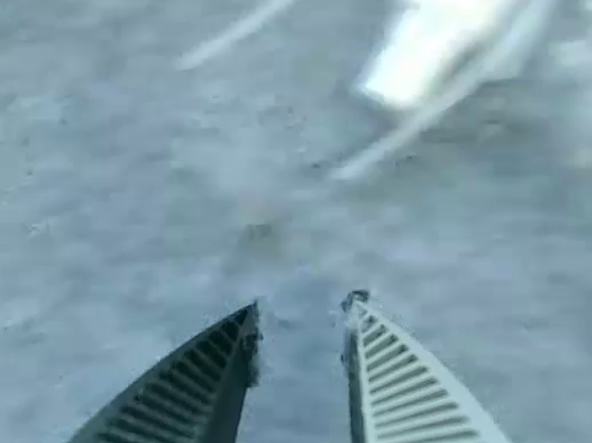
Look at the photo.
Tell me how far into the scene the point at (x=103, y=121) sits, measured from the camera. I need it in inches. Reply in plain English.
Estimated at 6.6 inches.
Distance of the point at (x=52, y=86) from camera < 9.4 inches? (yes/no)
yes
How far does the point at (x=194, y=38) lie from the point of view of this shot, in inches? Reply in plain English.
About 6.3 inches from the camera.
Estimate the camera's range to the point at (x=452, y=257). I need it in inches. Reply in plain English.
Maybe 5.1 inches.
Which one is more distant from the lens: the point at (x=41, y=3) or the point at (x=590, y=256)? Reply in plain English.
The point at (x=41, y=3).
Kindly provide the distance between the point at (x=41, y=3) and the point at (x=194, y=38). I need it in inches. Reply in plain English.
I'd say 2.5 inches.
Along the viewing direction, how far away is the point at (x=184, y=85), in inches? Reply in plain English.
6.3 inches, roughly.
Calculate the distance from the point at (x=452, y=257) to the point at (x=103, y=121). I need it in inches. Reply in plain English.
The distance is about 4.6 inches.
